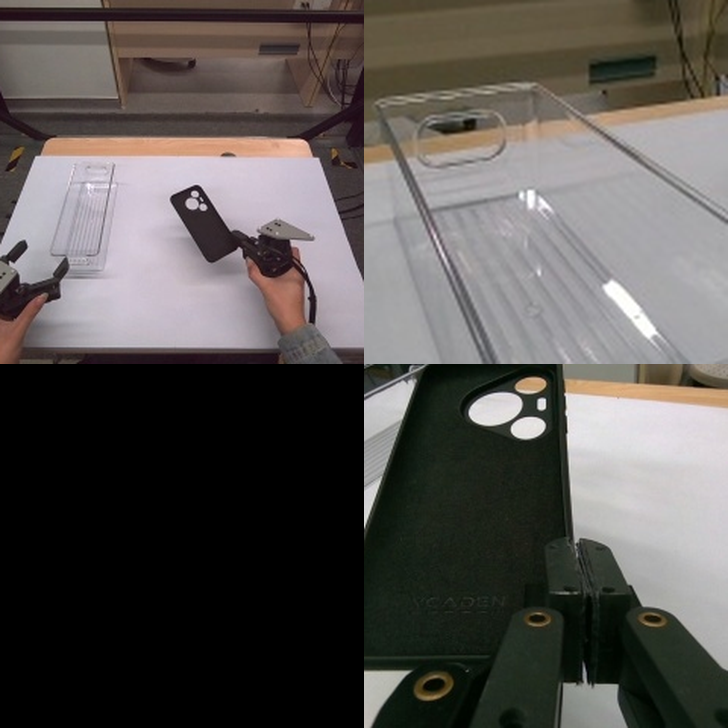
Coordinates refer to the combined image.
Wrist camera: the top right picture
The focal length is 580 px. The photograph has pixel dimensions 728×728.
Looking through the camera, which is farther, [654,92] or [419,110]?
[654,92]

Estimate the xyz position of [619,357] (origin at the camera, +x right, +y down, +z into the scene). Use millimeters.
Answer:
(31, 73, 240)

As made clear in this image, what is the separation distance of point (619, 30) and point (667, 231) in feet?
4.88

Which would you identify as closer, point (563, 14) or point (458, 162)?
point (458, 162)

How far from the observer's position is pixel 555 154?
0.34 metres

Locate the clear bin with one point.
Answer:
(609,284)

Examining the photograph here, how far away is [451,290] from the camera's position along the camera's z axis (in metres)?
0.16

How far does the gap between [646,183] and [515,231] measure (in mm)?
115

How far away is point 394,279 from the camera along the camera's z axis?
0.30 m

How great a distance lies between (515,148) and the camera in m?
0.37

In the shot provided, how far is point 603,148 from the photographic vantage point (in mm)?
279

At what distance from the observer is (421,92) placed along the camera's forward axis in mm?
1512

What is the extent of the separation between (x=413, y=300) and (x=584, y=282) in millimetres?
85

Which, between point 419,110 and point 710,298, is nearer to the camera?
point 710,298

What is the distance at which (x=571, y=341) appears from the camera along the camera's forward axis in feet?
0.82

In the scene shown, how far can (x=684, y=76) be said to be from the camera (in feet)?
5.85

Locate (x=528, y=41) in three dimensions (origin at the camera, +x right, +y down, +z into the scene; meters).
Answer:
(-0.047, -0.371, 1.566)

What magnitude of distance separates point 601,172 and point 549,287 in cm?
6.2
